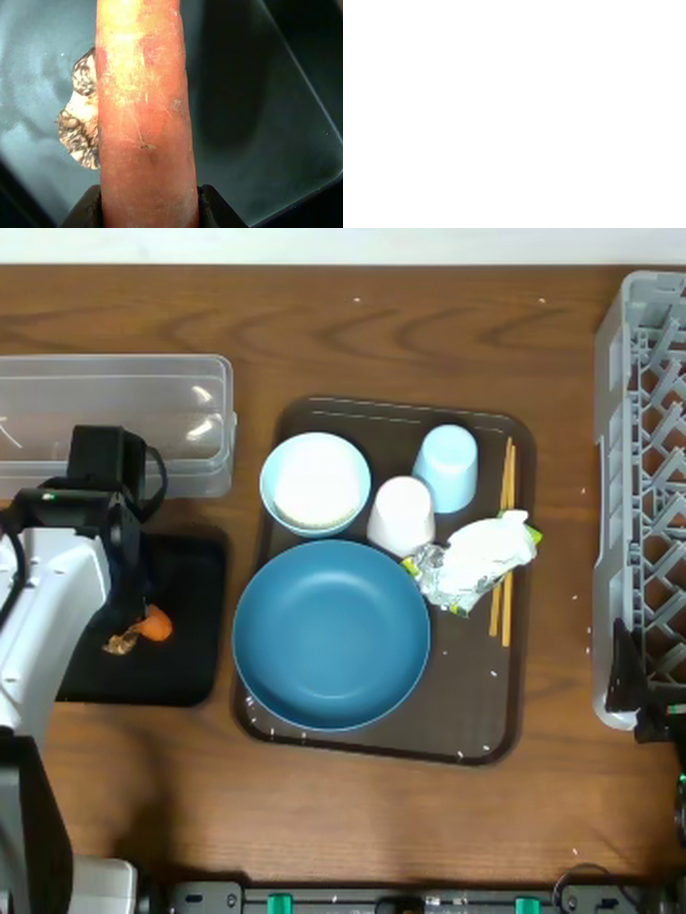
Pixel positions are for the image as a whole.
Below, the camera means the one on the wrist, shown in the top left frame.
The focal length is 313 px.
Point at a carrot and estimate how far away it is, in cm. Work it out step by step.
Location: (137, 91)
Edge pixels: (97, 93), (187, 89)
Apparent size = √((187 − 97)² + (93 − 89)²) = 90 px
True size ≈ 2.4 cm
Depth = focal length × true size ÷ apparent size = 313 × 2.4 ÷ 90 = 8.3 cm
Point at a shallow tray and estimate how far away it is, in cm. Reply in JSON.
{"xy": [276, 111], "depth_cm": 16.1}
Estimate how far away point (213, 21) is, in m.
0.151
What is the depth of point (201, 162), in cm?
16.7
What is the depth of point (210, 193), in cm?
8.5
